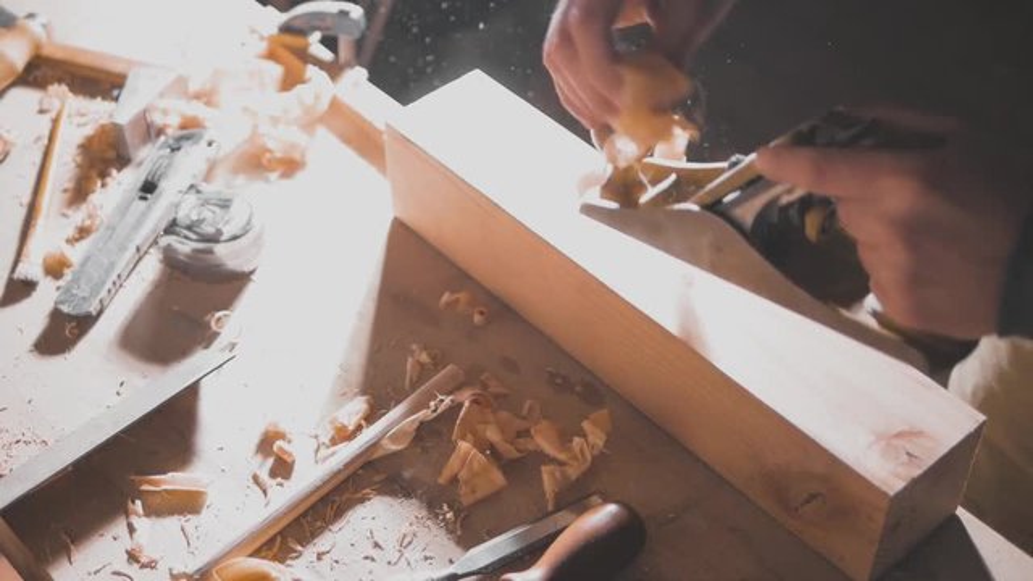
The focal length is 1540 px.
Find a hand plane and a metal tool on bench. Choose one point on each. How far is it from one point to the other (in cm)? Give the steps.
Hand plane: at (765, 226), depth ≈ 91.6 cm
Metal tool on bench: at (138, 220), depth ≈ 98.9 cm
Offset in the image plane ≈ 39.1 cm
Depth offset = 98.9 - 91.6 = 7.3 cm
Total distance = √(offset in the image plane² + depth offset²) = √(39.1² + 7.3²) = 39.8 cm
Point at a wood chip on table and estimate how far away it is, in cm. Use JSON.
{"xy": [171, 493], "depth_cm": 86.6}
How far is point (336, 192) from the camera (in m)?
1.05
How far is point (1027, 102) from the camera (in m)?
0.97
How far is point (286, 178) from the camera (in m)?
1.06
